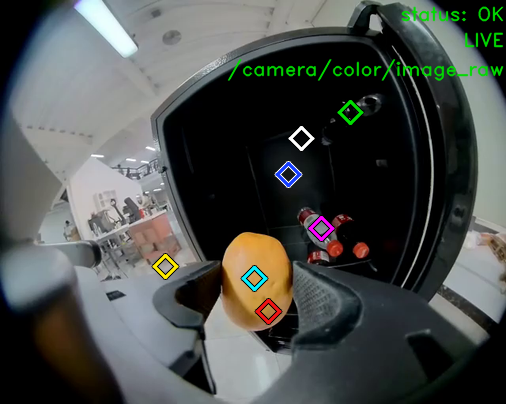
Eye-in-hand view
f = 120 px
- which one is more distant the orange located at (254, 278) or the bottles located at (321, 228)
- The bottles.
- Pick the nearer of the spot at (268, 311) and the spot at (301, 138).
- The spot at (268, 311).
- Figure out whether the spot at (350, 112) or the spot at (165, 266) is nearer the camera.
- The spot at (350, 112).
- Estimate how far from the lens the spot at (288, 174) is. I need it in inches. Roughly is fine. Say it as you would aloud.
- Sixteen inches.
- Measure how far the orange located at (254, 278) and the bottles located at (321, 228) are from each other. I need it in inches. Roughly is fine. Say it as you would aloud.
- Ten inches.
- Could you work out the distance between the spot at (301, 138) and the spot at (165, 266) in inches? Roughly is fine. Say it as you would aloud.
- Ninety-nine inches.
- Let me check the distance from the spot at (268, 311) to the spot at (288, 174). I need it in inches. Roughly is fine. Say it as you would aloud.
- Sixteen inches.
